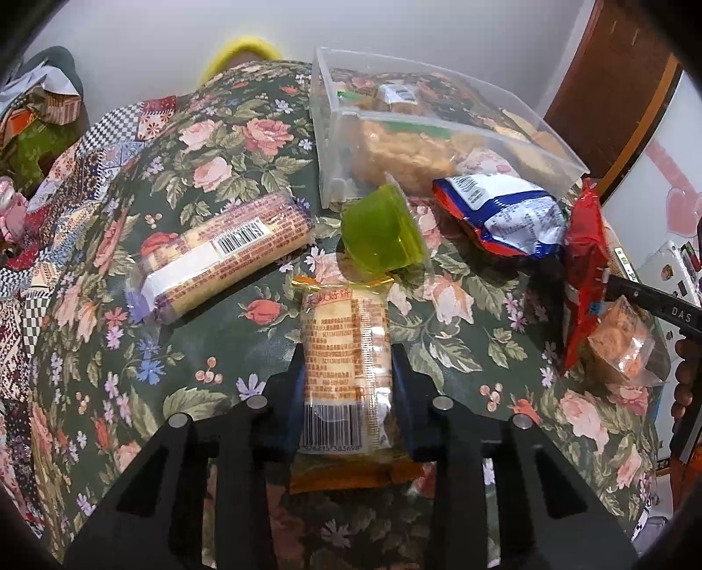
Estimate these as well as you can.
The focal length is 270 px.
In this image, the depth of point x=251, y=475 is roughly 0.05 m.
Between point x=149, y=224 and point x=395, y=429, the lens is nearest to point x=395, y=429.
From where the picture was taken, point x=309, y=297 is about 0.12 m away.
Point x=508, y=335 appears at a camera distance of 0.14 m.
